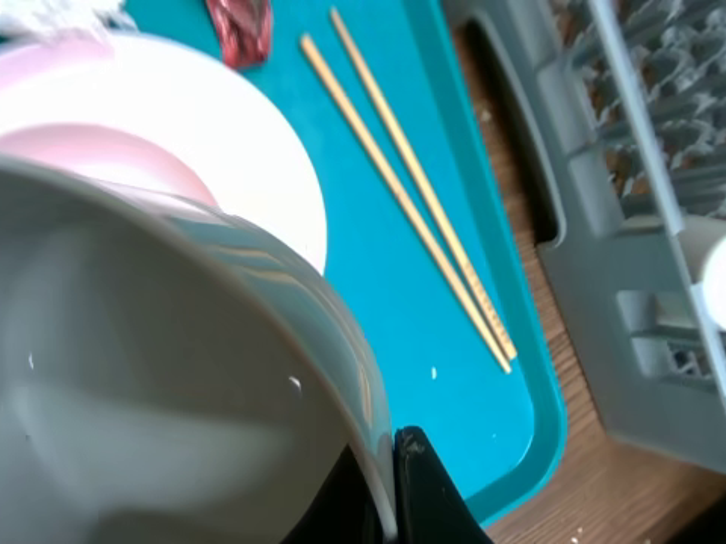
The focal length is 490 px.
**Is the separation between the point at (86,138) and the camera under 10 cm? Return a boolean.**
False

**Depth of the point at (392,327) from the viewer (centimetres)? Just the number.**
29.7

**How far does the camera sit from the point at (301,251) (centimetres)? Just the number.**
26.1

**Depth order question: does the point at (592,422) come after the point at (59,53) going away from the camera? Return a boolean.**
True

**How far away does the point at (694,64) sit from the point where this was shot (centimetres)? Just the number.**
35.1

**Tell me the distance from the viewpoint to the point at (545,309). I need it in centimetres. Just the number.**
33.5

